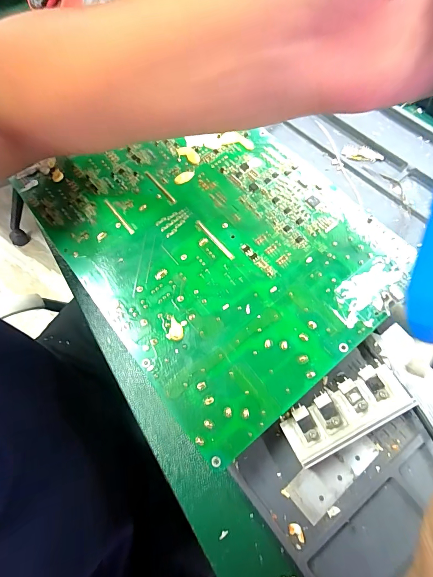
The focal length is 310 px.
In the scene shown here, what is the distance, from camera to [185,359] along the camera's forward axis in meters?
0.231

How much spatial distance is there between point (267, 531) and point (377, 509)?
0.076 meters

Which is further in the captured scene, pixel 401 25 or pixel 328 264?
pixel 328 264

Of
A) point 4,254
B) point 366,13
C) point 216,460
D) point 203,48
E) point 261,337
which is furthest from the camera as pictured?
point 4,254

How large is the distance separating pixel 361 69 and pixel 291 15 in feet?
0.102

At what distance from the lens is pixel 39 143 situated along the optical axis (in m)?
0.240

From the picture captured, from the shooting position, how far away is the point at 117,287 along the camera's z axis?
257mm

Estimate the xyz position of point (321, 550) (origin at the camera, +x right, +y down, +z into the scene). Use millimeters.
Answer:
(69, 173, 208)

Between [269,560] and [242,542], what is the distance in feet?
0.066

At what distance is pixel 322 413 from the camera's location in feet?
0.724

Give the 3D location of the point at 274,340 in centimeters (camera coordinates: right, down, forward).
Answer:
(4.2, 3.8, 22.9)

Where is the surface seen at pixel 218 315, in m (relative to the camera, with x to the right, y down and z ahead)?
(0.002, 0.021, 0.240)

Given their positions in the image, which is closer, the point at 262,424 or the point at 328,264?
the point at 262,424

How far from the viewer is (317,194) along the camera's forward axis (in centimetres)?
27.0

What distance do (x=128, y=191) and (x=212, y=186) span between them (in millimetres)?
78

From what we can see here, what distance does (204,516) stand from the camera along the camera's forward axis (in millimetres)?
225

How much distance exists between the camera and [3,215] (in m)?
1.479

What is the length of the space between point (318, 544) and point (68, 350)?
1.387 ft

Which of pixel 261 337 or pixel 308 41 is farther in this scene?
pixel 261 337

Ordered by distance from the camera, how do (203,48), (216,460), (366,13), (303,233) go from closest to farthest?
(366,13)
(203,48)
(216,460)
(303,233)

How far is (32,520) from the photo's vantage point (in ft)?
0.689

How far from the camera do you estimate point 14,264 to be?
1284 millimetres

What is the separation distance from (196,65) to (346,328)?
7.33 inches
